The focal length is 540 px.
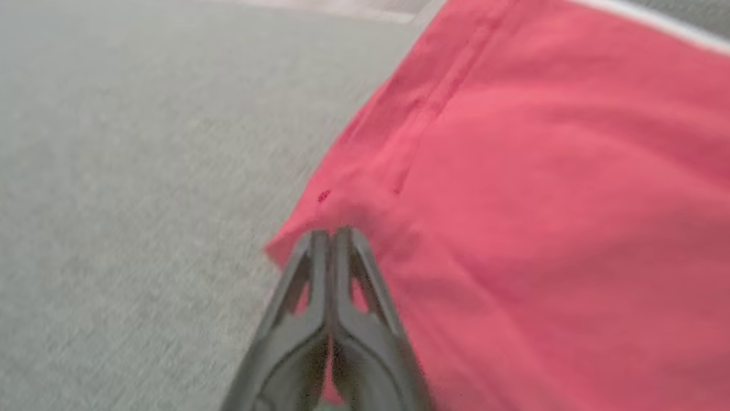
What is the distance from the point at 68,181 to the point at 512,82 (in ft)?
0.567

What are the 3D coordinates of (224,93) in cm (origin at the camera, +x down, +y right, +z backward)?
(-5.4, -6.8, -25.7)

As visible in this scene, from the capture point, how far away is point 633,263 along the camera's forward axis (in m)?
0.110

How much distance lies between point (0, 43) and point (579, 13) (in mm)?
362

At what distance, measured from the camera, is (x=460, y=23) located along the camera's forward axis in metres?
0.171

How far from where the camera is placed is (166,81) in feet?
0.891

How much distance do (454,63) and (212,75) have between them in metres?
0.153

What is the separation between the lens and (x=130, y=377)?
0.144 meters

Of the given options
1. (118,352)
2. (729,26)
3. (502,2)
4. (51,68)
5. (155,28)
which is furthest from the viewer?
(729,26)

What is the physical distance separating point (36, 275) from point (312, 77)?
0.151m

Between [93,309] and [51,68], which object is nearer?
[93,309]

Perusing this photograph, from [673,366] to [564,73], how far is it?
8.9 centimetres

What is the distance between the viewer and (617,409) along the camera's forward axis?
9.7 cm

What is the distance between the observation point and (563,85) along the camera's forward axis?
156mm

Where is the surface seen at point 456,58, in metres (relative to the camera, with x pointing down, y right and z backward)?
(-0.044, 0.028, -0.166)

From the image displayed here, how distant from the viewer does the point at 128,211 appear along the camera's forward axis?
19.4cm

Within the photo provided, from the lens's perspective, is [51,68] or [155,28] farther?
[155,28]

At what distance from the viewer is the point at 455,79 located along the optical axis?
0.533 ft

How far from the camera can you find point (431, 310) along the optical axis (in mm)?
112

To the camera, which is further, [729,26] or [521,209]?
[729,26]

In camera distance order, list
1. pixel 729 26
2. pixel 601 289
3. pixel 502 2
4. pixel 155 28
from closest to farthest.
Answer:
pixel 601 289 → pixel 502 2 → pixel 155 28 → pixel 729 26

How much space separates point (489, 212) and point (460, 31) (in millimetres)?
71

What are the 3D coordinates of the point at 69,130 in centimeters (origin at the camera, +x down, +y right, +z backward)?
(-3.5, -13.7, -24.2)
